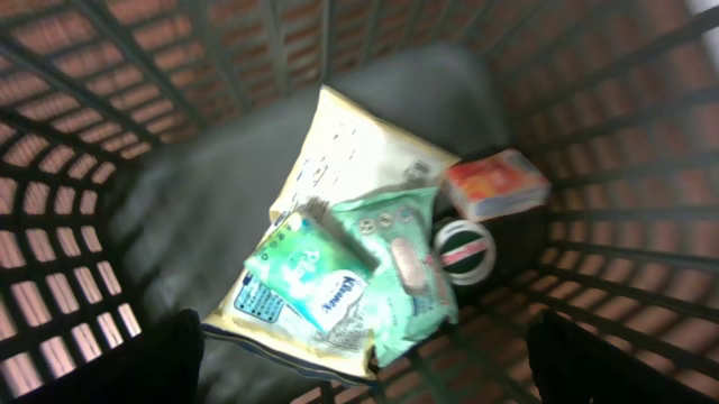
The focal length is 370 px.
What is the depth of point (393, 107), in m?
0.332
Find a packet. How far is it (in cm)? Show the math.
Location: (385, 219)
Opposite edges: (382, 195), (426, 336)
Span in pixels = √((426 − 382)² + (336 − 195)²) = 148 px
True span ≈ 11.3 cm
Depth = focal length × true span ÷ span in pixels = 370 × 11.3 ÷ 148 = 28.2 cm
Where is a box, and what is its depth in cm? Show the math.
Location: (498, 185)
Opposite edges: (451, 199), (540, 172)
Span in pixels = √((540 − 451)² + (199 − 172)²) = 93 px
True span ≈ 8.1 cm
Depth = focal length × true span ÷ span in pixels = 370 × 8.1 ÷ 93 = 32.2 cm
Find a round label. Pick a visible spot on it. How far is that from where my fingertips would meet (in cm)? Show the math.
Where the fingertips would meet: pixel (358, 331), depth ≈ 9.5 cm
Round label: pixel (465, 247), depth ≈ 31.7 cm
Ahead = object depth − fingertip depth = 31.7 − 9.5 = 22.2 cm
Right of the fingertips ≈ 9.1 cm
Down from the fingertips ≈ 0.5 cm
Distance = √(ahead² + right² + down²) = √(22.2² + 9.1² + 0.5²) = 24.0 cm
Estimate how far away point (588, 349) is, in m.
0.071
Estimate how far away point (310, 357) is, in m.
0.264
